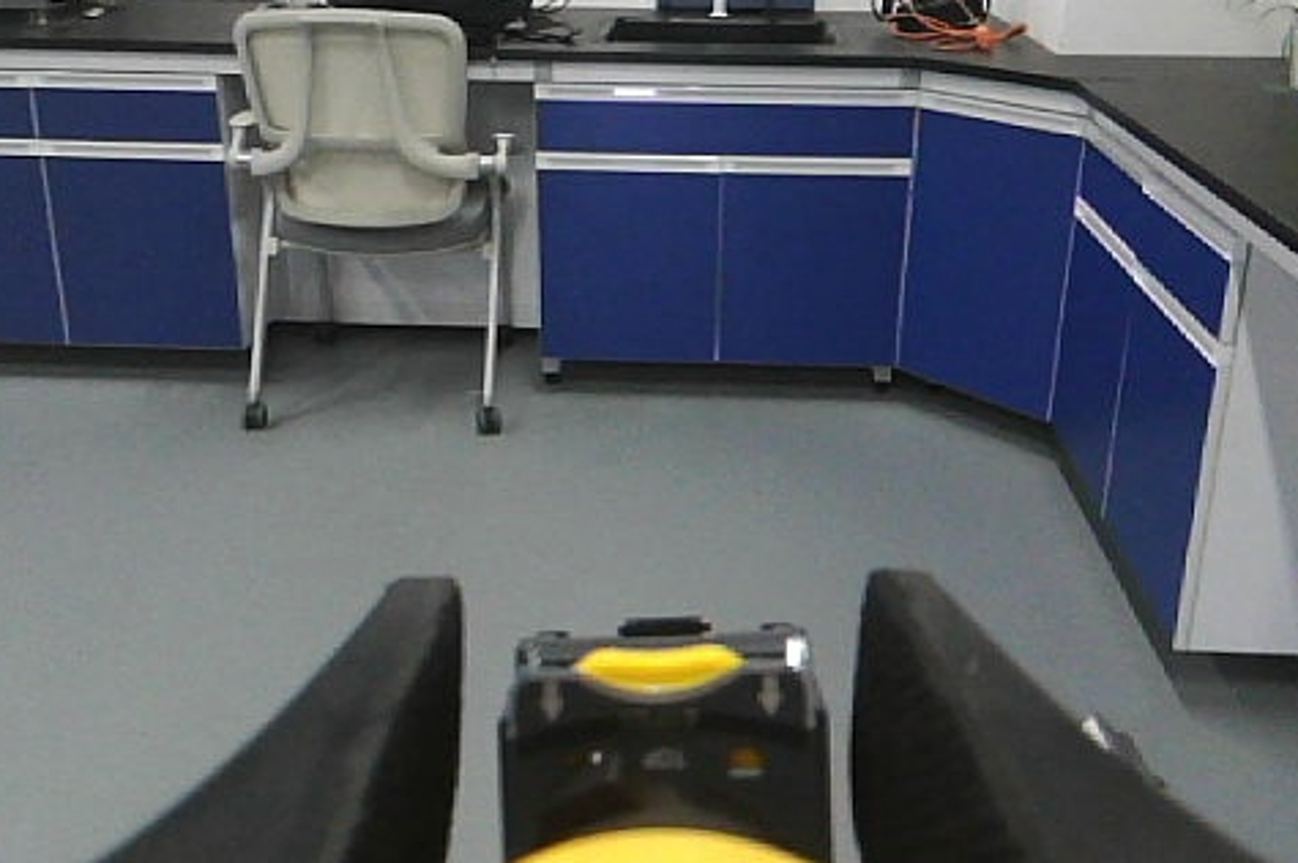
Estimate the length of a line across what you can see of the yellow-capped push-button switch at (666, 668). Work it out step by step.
Real span ≈ 1.4 cm
Endpoints: (578, 673), (741, 664)
Span in pixels = √((741 - 578)² + (673 - 664)²) = 163 px
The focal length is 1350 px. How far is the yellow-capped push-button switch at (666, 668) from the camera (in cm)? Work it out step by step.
Depth = focal length · real span / span in pixels = 1350 · 1.4 / 163 = 11.6 cm
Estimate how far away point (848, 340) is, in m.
2.95
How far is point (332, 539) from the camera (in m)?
2.36
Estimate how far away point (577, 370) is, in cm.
311.2
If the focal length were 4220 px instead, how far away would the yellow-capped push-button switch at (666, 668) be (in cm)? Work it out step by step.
Depth = focal length · real span / span in pixels = 4220 · 1.4 / 163 = 36.2 cm
